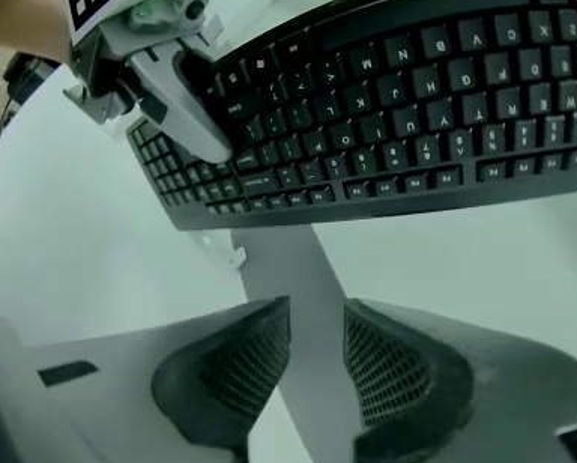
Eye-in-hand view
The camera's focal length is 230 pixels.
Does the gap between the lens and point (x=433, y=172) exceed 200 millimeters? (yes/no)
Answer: no
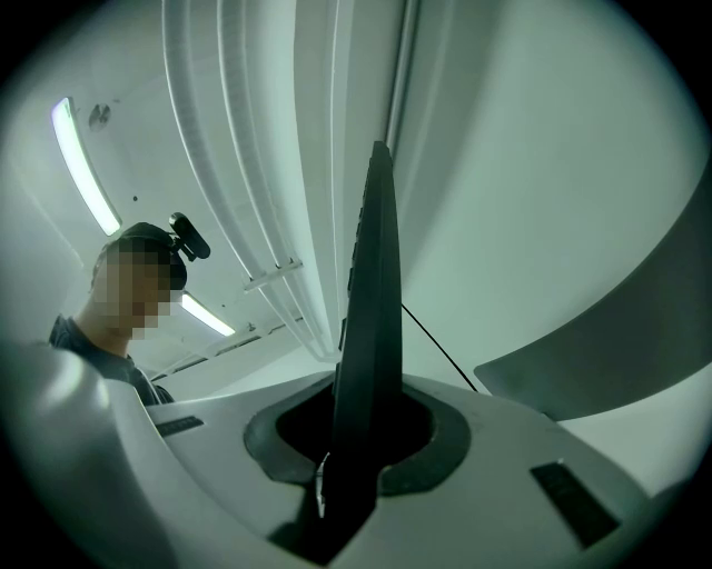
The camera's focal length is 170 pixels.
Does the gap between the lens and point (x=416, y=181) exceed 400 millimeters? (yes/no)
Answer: yes
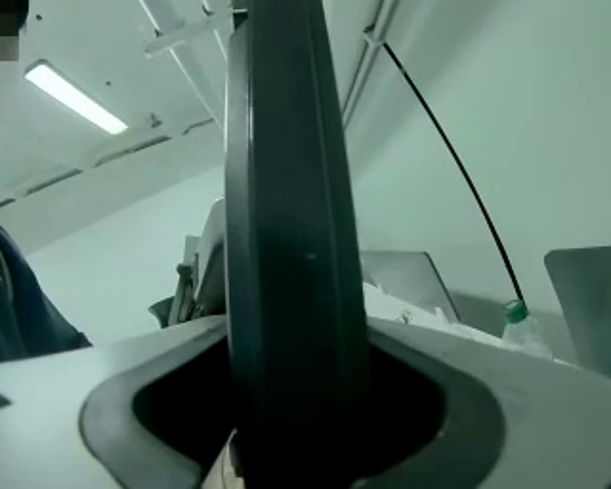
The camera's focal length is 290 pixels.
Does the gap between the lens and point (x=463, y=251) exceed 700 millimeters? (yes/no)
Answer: yes
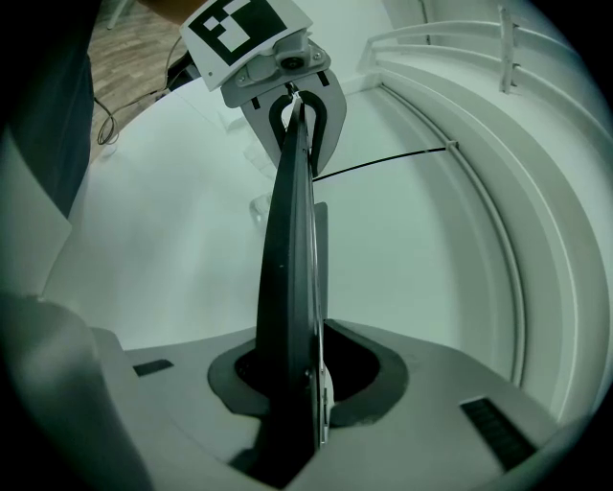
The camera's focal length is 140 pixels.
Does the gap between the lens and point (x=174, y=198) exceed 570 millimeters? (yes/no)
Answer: no
